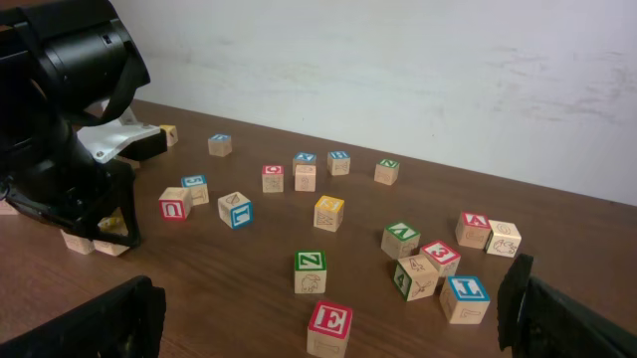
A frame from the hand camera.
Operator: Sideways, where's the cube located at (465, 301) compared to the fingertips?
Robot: Approximately 131 mm right.
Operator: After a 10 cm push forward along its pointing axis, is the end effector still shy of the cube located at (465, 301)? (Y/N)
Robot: Y.
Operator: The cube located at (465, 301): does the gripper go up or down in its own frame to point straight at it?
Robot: It's down.
